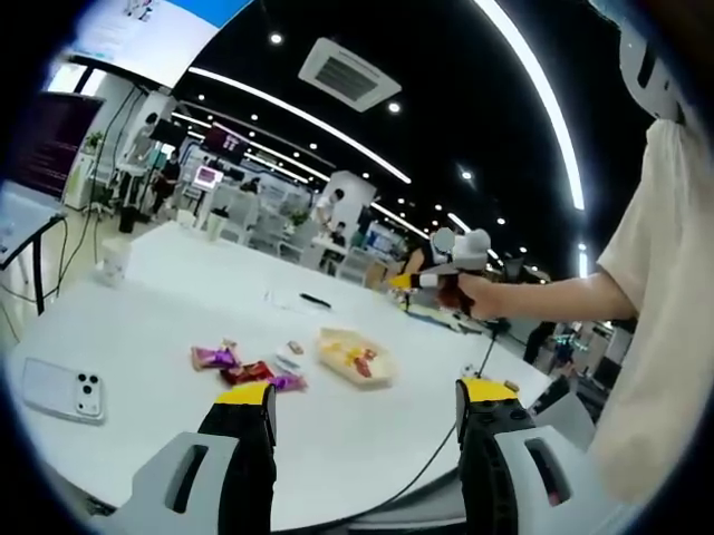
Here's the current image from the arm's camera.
Between pixel (x=548, y=315) and the white table near (x=167, y=279), the distance is 0.787 meters.
The distance between the camera and the white table near (x=167, y=279) comes out to 0.442 meters.
The extra depth of pixel (x=533, y=259) over pixel (x=372, y=437) is 4.363 meters.
Looking through the camera, pixel (x=394, y=84) is about 1.683 meters away.
